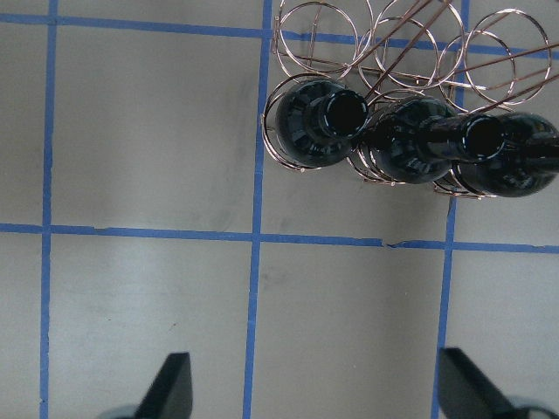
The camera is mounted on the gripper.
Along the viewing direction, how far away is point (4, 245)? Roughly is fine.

47 cm.

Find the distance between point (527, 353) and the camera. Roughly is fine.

51 cm.

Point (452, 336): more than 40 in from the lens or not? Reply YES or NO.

NO.

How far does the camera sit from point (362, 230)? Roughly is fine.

49 cm.

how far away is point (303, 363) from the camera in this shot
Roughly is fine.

50 cm.

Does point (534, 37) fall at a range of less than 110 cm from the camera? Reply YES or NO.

YES.

